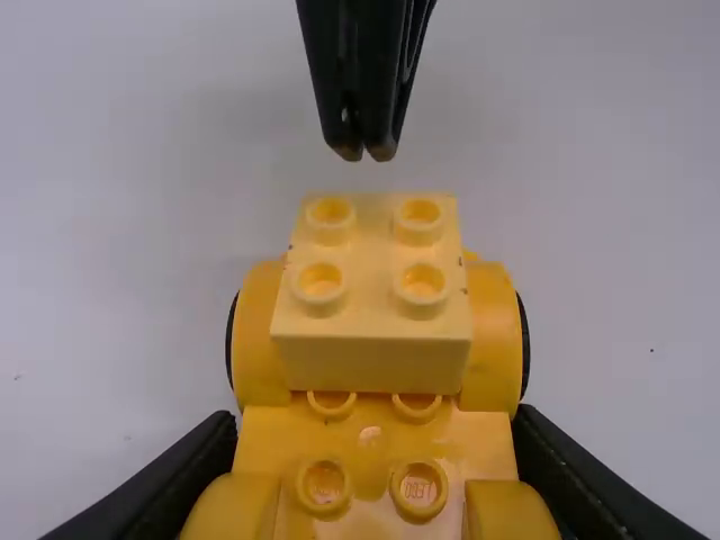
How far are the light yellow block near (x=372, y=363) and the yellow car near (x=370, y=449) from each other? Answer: Around 0.016 m
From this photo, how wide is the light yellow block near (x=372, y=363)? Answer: Around 0.032 m
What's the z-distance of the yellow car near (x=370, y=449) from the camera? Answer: Around 0.077 m
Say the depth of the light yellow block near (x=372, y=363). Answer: Around 0.074 m
